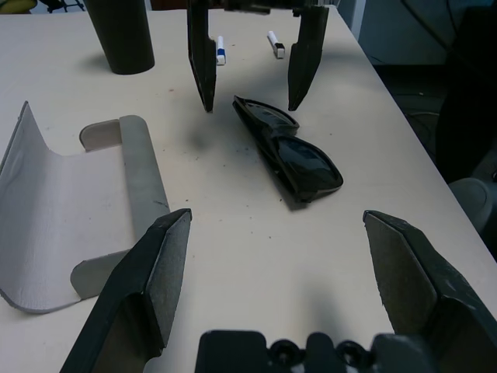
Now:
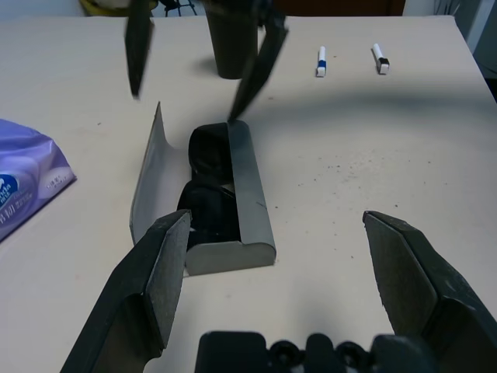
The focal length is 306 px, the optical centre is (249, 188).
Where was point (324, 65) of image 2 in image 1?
[223, 53]
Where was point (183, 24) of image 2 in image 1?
[68, 19]
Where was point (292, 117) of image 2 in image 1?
[194, 108]
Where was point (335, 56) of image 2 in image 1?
[233, 44]
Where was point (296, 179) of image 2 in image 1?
[201, 171]
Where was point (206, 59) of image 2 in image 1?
[98, 55]
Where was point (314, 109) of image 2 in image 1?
[217, 97]
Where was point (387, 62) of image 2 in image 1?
[282, 46]
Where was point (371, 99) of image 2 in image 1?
[272, 83]
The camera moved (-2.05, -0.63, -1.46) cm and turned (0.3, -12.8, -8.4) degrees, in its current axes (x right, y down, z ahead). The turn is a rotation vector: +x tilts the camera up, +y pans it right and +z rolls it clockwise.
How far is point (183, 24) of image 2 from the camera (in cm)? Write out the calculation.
In image 1: (68, 19)
Lens distortion: small
Corrected for the turn = (68, 19) rotated by (-0.3, 12.8, 8.4) degrees = (174, 18)
Parallax in x = 174 - 183 = -9 px, too small to triangulate
Estimated depth ~ 70.2 cm
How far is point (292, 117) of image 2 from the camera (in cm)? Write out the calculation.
In image 1: (194, 108)
Lens distortion: small
Corrected for the turn = (194, 108) rotated by (-0.3, 12.8, 8.4) degrees = (275, 108)
Parallax in x = 275 - 292 = -17 px
Pixels from centre = 275 - 249 = 26 px
Depth = (focal length * move right - pixels from centre * move ahead) / parallax = (306 * (-2.05) - 26 * (-1.46)) / (-17) = (-627.3 - (-37.96)) / (-17) = -589.34 / (-17) = 34.7 cm
